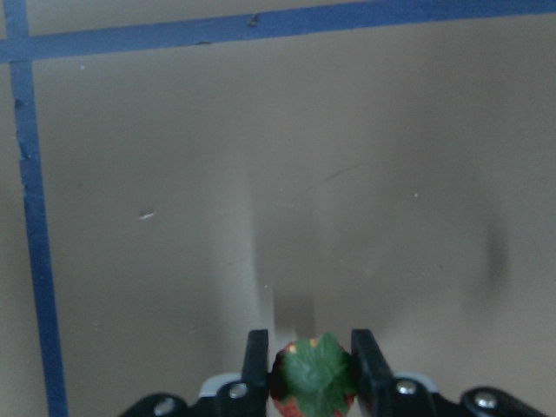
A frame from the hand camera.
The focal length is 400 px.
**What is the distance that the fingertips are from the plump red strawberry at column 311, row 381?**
Something like 2.6 centimeters.

